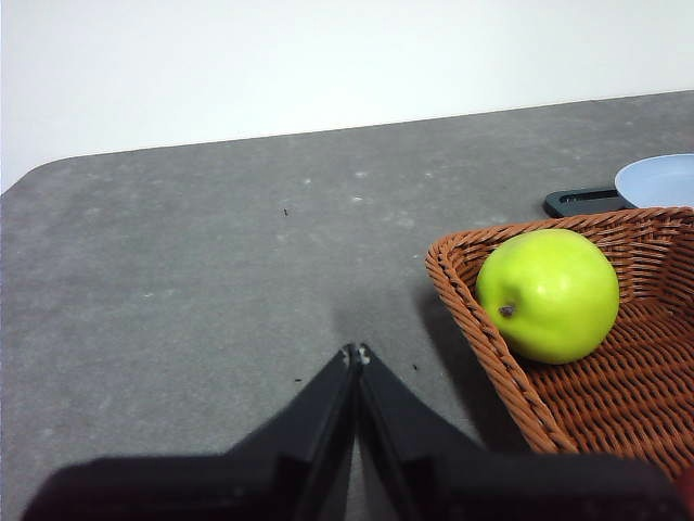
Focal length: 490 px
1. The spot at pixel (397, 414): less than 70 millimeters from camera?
nope
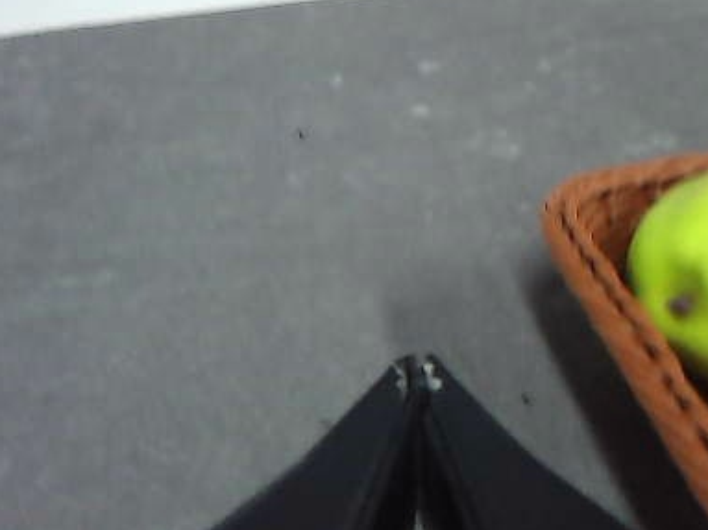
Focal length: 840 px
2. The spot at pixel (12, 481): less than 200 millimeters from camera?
nope
